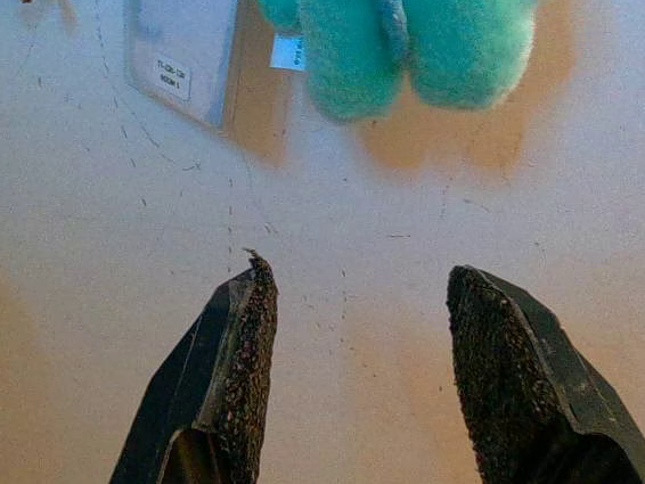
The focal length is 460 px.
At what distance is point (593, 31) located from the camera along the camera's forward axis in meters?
0.157

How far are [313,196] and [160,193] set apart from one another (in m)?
0.078

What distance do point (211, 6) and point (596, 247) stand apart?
0.185 m

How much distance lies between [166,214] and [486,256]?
155mm

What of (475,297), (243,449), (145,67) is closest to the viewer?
(243,449)

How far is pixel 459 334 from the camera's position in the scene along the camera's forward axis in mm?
106

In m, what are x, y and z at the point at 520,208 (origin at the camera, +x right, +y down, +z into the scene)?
(0.083, -0.014, 0.193)

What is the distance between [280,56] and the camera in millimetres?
171

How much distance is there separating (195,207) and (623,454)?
0.198 metres

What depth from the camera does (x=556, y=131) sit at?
0.175 m

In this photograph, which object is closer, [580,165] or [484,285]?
[484,285]

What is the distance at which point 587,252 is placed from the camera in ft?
0.647

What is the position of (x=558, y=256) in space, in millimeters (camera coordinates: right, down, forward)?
(102, 6, 200)

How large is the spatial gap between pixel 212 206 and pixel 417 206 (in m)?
0.098

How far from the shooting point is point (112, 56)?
0.636 feet

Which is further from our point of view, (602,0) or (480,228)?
(480,228)

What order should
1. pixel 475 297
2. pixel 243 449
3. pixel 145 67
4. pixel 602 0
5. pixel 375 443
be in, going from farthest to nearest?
pixel 375 443, pixel 145 67, pixel 602 0, pixel 475 297, pixel 243 449

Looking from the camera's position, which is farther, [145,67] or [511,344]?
[145,67]

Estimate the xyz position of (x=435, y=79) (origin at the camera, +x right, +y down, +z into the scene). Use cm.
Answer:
(2.9, -4.1, 11.5)

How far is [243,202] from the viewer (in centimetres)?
21.9

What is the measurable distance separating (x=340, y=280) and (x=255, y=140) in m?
0.080

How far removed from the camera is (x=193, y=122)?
0.656 ft

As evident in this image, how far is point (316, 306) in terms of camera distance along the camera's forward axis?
0.240 metres
